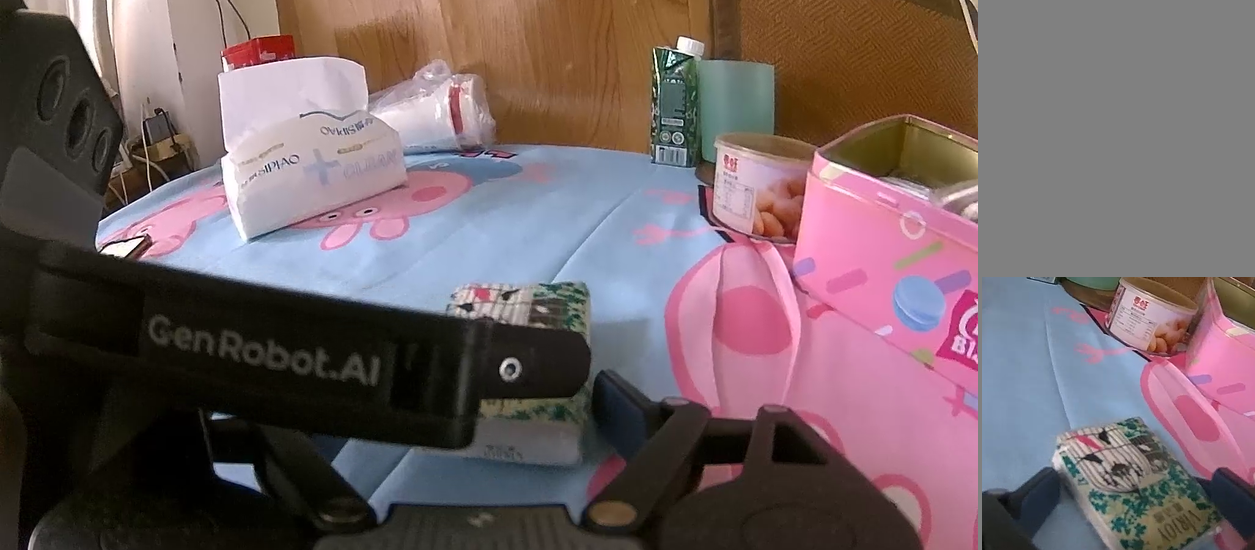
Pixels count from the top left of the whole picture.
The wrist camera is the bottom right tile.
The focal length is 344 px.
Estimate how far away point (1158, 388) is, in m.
0.26
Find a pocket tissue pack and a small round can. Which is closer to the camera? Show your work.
Pocket tissue pack: at (1133, 493), depth ≈ 14.1 cm
Small round can: at (1156, 323), depth ≈ 31.1 cm
Comparison: 14.1 < 31.1
Answer: pocket tissue pack
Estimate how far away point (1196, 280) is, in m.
0.56
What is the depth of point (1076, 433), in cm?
15.7
